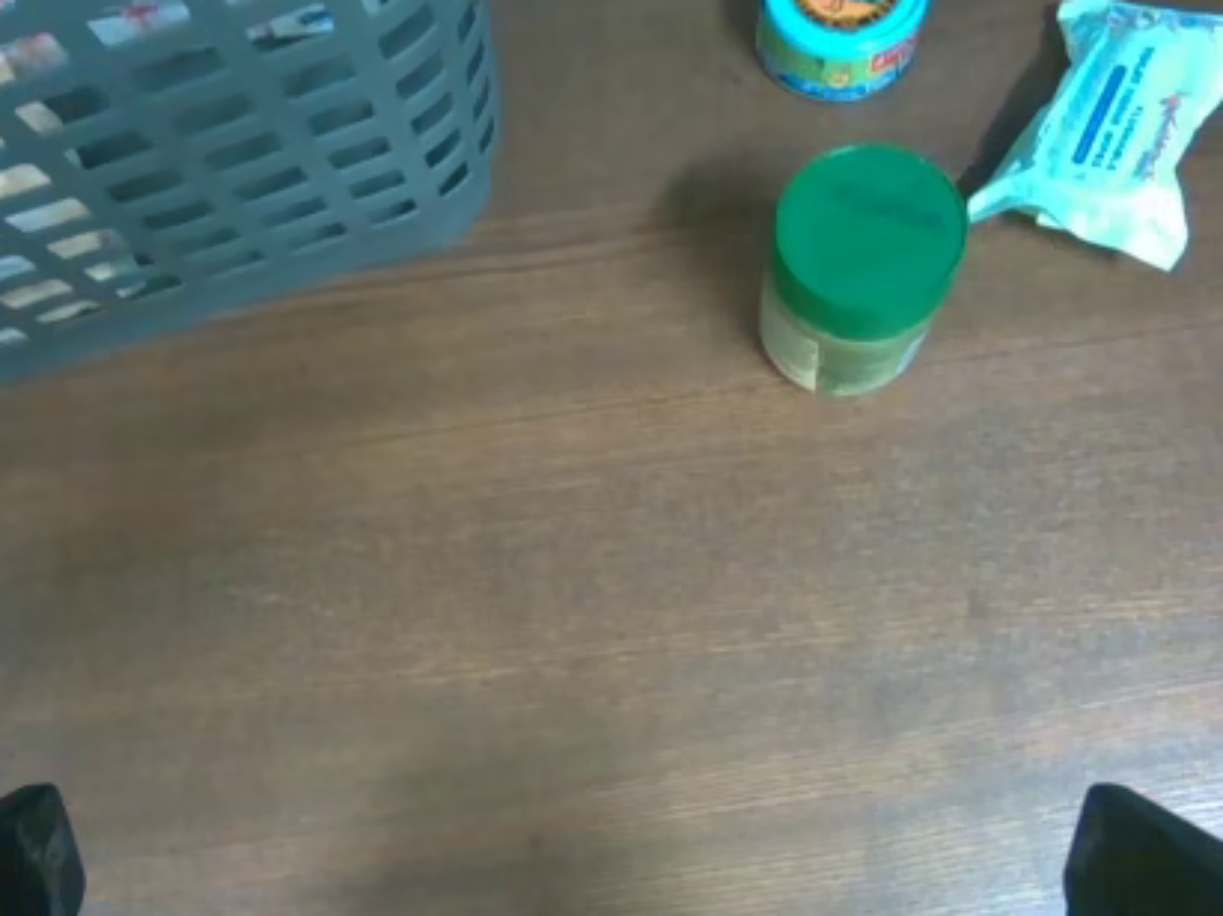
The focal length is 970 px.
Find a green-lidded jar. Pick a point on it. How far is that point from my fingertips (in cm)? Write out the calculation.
Where the fingertips would meet: pixel (575, 836), depth ≈ 9.5 cm
Green-lidded jar: pixel (873, 227), depth ≈ 33.6 cm
Ahead = object depth - fingertip depth = 33.6 - 9.5 = 24.1 cm
Right of the fingertips ≈ 10.3 cm
Down from the fingertips ≈ -12.3 cm
Straight-line distance = sqrt(ahead^2 + right^2 + down^2) = sqrt(24.1^2 + 10.3^2 + (-12.3)^2) = 29.0 cm
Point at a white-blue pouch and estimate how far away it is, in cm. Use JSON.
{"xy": [1159, 57], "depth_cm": 39.6}
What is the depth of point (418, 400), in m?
0.431
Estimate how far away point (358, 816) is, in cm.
38.3
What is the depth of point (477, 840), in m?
0.375
